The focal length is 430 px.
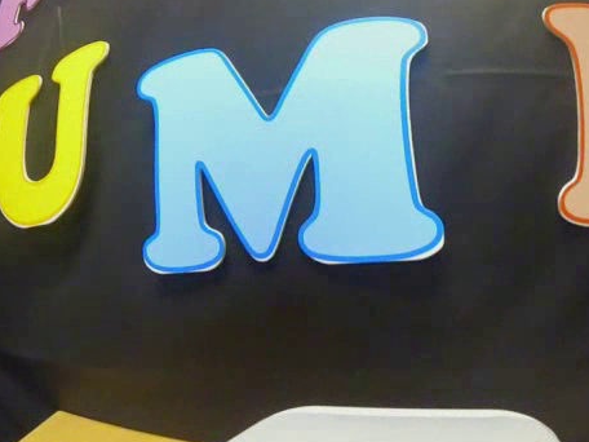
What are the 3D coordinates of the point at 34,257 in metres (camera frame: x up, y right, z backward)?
(-0.036, -0.433, -0.603)

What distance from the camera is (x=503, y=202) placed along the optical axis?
1.268 feet

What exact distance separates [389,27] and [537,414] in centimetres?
55.5

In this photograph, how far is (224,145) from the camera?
0.451 metres

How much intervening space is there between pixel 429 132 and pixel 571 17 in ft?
0.740

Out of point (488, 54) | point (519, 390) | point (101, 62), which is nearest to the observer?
point (488, 54)

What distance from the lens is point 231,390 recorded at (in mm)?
521

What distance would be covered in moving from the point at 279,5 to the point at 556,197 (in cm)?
38.0

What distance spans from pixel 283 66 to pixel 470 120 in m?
0.200

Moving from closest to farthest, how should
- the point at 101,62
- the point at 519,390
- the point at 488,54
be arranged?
the point at 488,54
the point at 519,390
the point at 101,62

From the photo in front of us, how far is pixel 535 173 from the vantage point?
1.227 feet

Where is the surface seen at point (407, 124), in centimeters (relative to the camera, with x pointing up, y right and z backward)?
(10.8, 10.2, -38.8)

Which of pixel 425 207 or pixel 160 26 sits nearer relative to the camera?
pixel 425 207

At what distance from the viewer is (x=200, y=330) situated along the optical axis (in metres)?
0.514

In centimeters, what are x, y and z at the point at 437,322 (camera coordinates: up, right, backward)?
(-12.0, 15.2, -42.2)

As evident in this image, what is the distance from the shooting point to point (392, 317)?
0.434m

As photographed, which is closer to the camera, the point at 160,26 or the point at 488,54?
the point at 488,54

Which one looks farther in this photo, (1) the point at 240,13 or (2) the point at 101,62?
(2) the point at 101,62

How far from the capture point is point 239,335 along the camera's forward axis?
496 millimetres

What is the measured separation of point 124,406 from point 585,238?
729mm

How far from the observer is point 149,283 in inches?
20.72

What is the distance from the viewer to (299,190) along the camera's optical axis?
0.431 meters

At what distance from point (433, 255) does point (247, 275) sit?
0.205m
